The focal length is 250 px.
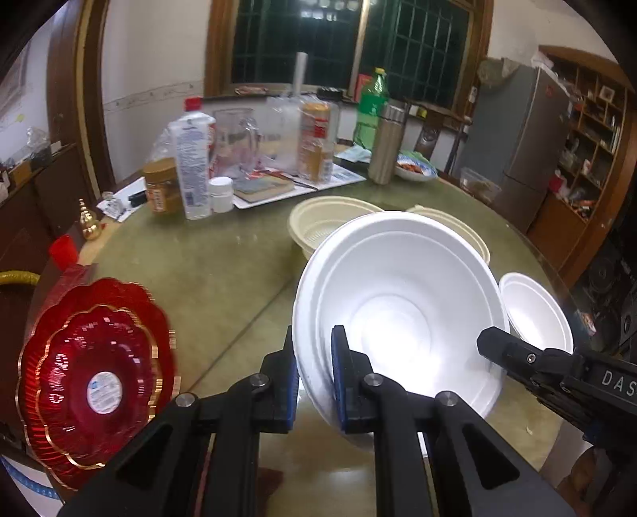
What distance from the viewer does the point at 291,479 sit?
0.150m

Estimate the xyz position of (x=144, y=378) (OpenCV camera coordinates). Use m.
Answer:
(-0.140, 0.089, 0.150)

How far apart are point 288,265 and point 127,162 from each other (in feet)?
5.844

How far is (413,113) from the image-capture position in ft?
4.302

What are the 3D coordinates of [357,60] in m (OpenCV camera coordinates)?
(0.269, -1.348, 1.138)

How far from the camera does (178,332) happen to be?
23.8 centimetres

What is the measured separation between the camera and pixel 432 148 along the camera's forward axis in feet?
4.057

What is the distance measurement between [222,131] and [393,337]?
42.3 centimetres

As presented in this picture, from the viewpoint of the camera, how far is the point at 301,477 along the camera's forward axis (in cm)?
15.3

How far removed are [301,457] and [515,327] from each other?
246 millimetres

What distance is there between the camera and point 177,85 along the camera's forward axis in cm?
101.7

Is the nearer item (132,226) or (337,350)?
(337,350)

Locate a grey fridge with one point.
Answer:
[518,147]

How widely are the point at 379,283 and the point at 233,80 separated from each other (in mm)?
1742

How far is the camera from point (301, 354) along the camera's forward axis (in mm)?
93

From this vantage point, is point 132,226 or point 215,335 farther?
point 132,226

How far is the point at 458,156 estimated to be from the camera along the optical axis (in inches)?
60.15

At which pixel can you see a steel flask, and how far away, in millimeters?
(386, 139), 474 millimeters

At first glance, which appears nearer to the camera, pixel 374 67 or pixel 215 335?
pixel 215 335

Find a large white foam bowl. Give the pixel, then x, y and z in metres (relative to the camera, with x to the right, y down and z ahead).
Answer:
[402, 314], at (0.057, 0.030, 0.153)
